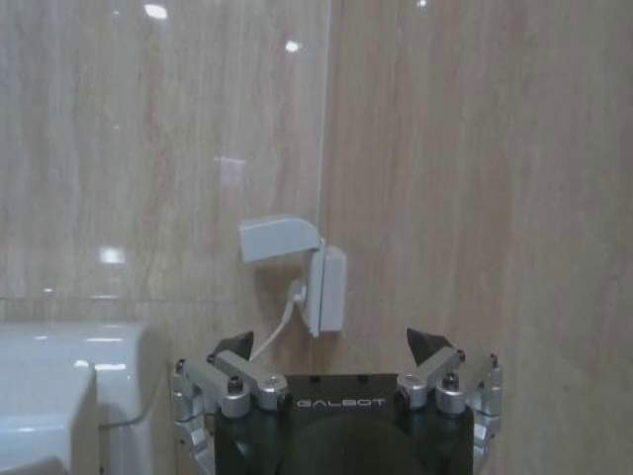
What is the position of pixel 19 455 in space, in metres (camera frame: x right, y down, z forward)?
(-0.222, 0.118, 0.236)

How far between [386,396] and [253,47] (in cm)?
57.7

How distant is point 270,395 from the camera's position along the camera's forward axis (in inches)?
4.51

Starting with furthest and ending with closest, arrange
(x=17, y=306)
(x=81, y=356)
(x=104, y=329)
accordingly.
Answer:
1. (x=17, y=306)
2. (x=104, y=329)
3. (x=81, y=356)

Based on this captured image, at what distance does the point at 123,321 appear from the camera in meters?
0.52

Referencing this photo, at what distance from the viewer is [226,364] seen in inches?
5.27

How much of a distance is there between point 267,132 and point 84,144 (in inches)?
11.51

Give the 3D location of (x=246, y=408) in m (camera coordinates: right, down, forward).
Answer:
(-0.026, 0.045, 0.116)

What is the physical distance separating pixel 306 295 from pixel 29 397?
0.32 m

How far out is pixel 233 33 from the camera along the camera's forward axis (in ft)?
1.89

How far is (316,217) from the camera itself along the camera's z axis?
0.62m

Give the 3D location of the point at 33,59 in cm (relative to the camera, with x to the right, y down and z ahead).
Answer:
(-43.3, -20.7, 48.3)

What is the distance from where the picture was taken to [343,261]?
48.8cm

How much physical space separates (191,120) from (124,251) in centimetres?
19.8

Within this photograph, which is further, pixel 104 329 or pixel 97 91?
pixel 97 91

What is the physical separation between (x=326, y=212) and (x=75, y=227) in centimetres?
41.1

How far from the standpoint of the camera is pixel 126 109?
0.52m

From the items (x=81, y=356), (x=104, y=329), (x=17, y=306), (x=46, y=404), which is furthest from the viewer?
(x=17, y=306)

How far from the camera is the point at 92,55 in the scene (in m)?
0.51

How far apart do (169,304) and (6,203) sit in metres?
0.25

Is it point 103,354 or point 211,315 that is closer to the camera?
point 103,354

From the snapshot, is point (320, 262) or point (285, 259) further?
point (285, 259)

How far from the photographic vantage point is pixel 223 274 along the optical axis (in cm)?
56.7
